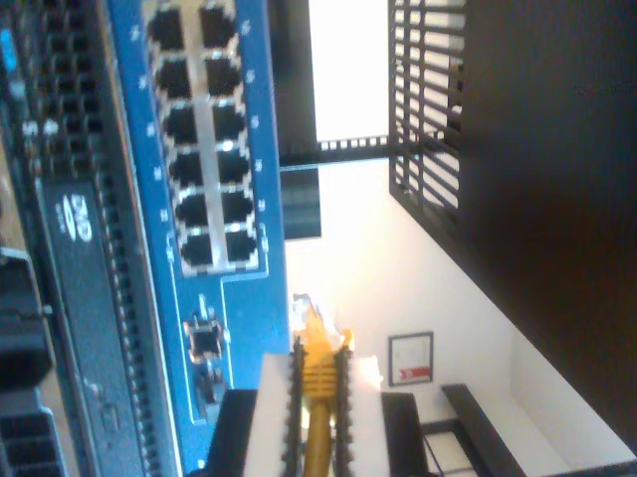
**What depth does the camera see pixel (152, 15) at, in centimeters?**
17.3

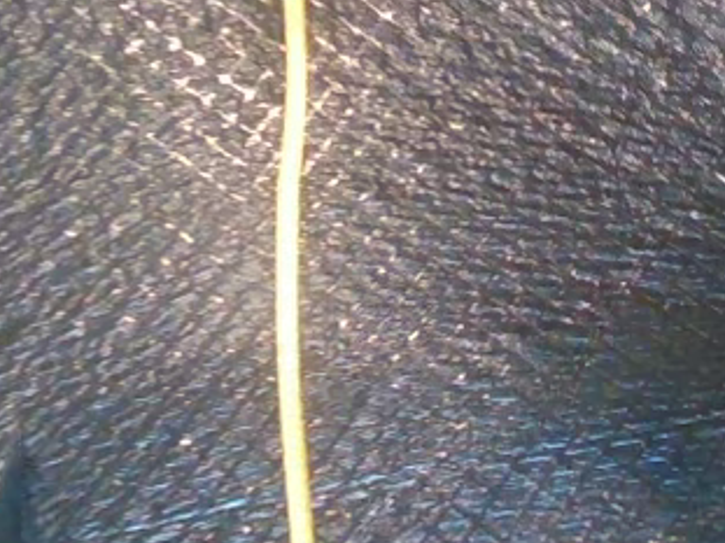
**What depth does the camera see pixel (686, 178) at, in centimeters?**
41.8

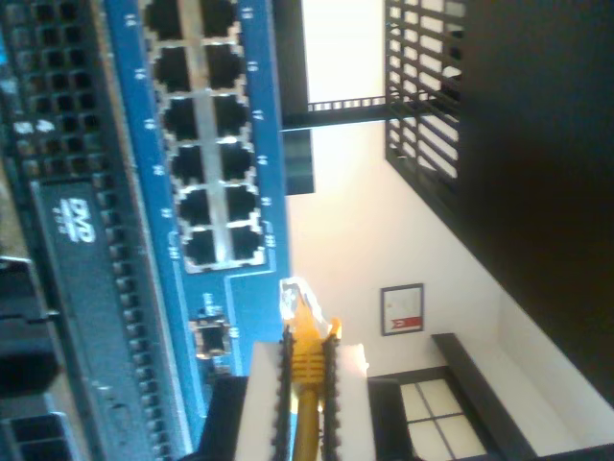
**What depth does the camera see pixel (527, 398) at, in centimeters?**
413.3

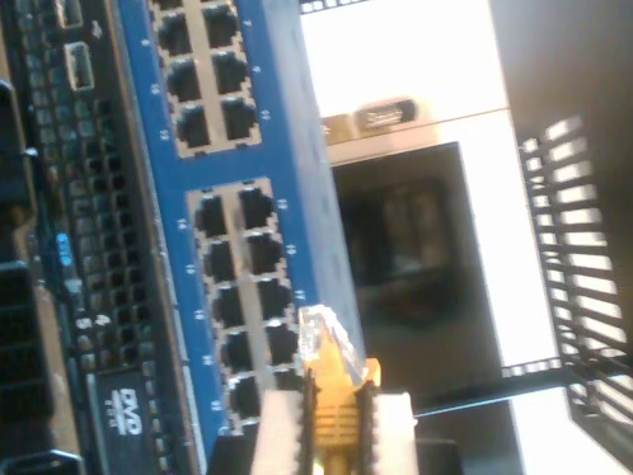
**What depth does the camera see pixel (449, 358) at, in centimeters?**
97.1

